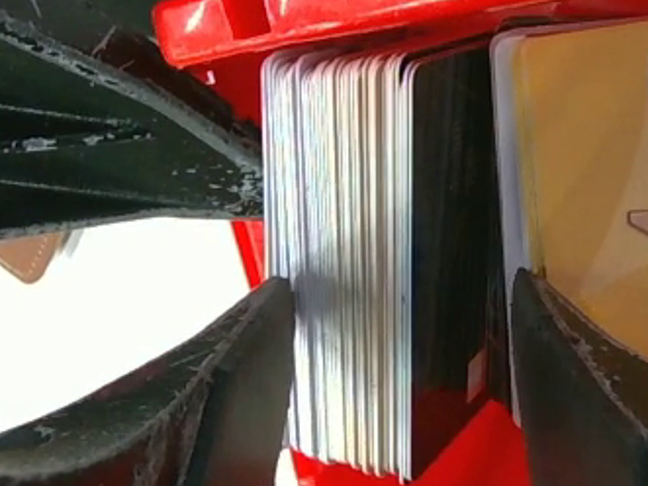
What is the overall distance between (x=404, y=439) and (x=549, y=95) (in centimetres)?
7.0

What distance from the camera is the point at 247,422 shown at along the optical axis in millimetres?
108

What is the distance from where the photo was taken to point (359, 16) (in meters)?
0.109

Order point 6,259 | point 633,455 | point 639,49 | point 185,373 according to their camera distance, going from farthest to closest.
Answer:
point 6,259 > point 639,49 > point 185,373 > point 633,455

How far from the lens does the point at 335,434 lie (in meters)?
0.152

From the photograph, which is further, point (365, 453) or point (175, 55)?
point (365, 453)

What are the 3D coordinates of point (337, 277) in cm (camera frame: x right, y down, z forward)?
(0.3, 0.6, 14.1)

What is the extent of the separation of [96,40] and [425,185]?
0.058 m

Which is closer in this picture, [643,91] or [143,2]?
[643,91]

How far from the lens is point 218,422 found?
9.3 cm

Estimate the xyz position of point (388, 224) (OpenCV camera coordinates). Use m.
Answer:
(0.011, -0.003, 0.133)

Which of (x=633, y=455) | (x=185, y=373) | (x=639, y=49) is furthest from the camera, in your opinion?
(x=639, y=49)

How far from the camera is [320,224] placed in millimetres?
139

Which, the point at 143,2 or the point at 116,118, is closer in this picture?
the point at 116,118

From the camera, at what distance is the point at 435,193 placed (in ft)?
0.445

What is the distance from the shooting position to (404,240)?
13.2 centimetres

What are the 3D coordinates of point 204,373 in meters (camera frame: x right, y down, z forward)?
(-0.014, 0.016, 0.098)

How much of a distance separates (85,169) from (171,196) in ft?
0.053

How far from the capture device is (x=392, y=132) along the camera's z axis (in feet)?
0.415

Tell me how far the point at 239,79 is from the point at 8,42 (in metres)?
0.037

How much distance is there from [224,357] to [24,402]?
239 mm

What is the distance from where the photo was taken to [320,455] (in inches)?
6.06
